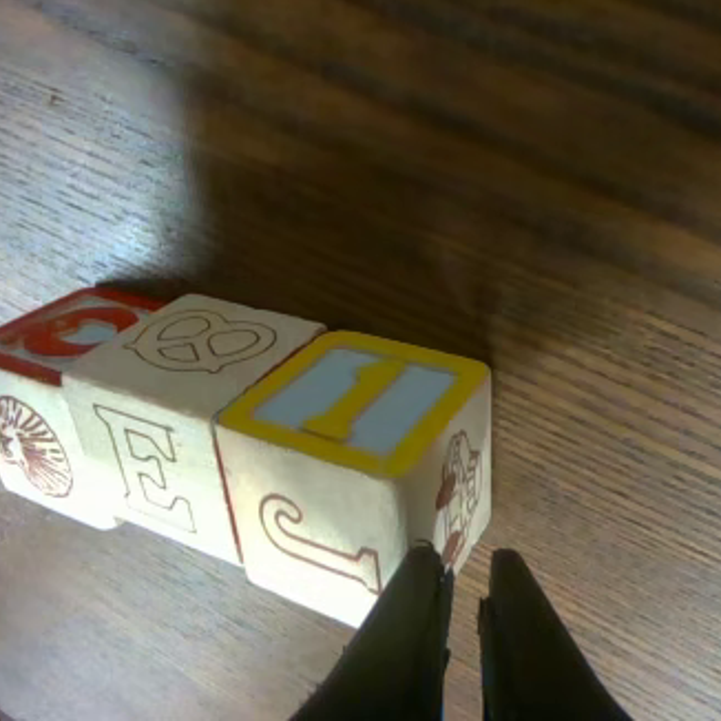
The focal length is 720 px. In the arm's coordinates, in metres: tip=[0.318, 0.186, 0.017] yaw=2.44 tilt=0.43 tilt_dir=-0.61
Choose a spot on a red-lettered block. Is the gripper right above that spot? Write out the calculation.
Red-lettered block: pixel (12, 363)
Going straight down, the gripper lands at: (529, 468)
Offset right in the picture: about -0.082 m
Offset up in the picture: about 0.013 m
Picture right, in the arm's axes = (cos(yaw), sin(yaw)) = (cos(2.44), sin(2.44)) = (-0.764, 0.645)
Picture up, in the arm's axes = (-sin(yaw), cos(yaw)) = (-0.645, -0.764)
Move = offset right * picture right + offset up * picture up = -0.082 * (-0.764, 0.645) + 0.013 * (-0.645, -0.764) = (0.054, -0.063) m
Goal = tip + move = (0.318, 0.186) + (0.054, -0.063) = (0.372, 0.123) m
Distance to move = sqrt(0.054^2 + (-0.063)^2) = 0.083 m
Lined up (within 0.02 m)? 0.083 >= 0.02, so no
